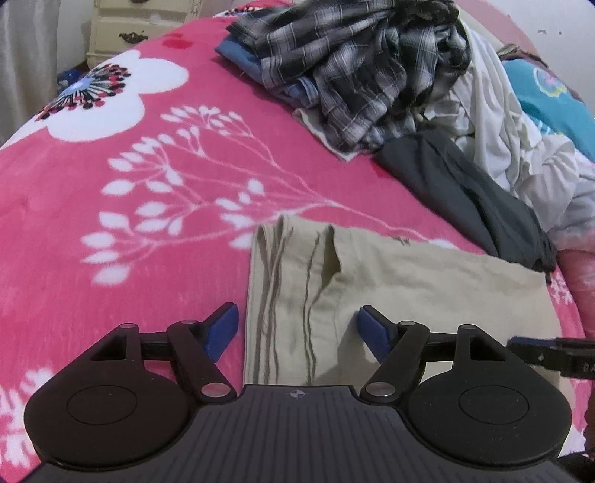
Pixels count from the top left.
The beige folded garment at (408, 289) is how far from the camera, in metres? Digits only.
0.174
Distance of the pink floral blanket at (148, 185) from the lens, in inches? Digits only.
6.5
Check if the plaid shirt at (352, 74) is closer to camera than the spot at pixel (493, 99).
Yes.
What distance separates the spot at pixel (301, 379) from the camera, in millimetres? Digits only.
116
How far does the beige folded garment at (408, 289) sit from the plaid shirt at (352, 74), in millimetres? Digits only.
225
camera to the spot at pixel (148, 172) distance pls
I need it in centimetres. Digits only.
17.0
